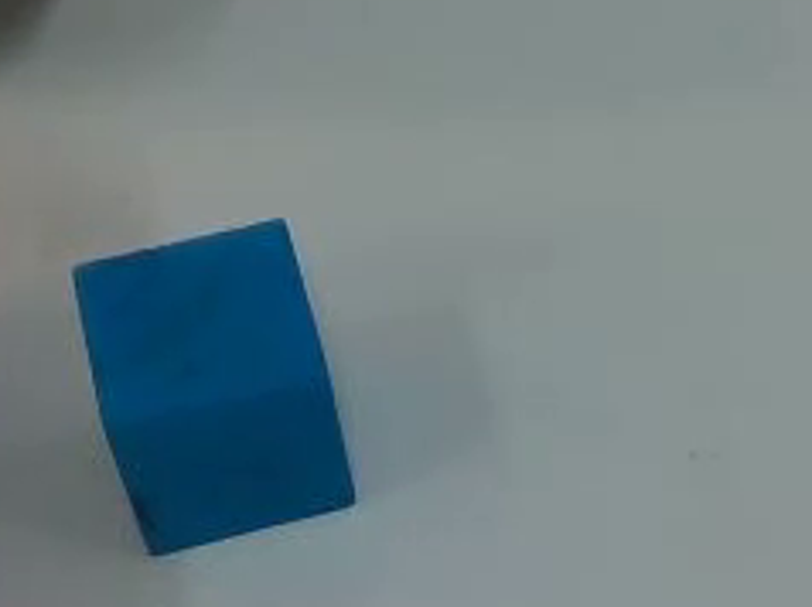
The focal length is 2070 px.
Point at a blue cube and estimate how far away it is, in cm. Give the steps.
Position in the image: (203, 335)
Endpoints: (176, 243), (248, 531)
Size in the image = sqrt((248 - 176)**2 + (531 - 243)**2) = 297 px
True size ~ 6.7 cm
Distance from the camera = focal length * true size / size in the image = 2070 * 6.7 / 297 = 46.7 cm
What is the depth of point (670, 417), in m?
0.495
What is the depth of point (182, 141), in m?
0.563
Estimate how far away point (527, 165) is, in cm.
55.2
